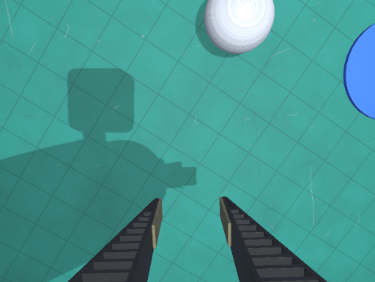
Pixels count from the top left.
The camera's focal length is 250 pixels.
[request] What is the remaining forward travel for the fingers to reach the ball?
A. 23 centimeters B. 15 centimeters C. 7 centimeters D. 10 centimeters
[reply] C
[request] can u tell if the ball is left or right of gripper
A. right B. left
[reply] A
[request] Gripper-frame vertical error to the ball?
A. down by 11 centimeters B. up by 11 centimeters
[reply] B
